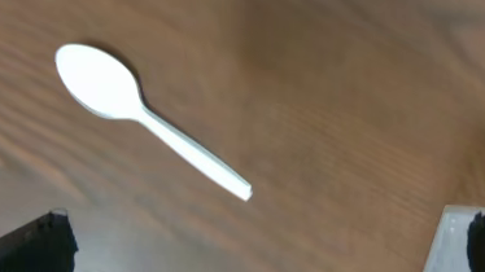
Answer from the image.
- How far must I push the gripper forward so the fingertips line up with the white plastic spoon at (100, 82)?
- 0.209 meters in the pointing direction.
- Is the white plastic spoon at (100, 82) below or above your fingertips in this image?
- The white plastic spoon at (100, 82) appears above the fingertips in the image.
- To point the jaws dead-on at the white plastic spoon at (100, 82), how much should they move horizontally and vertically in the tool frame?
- You'd move 0.122 meters to the left and 0.060 meters down.
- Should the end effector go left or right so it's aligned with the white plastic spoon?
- Looks like left.
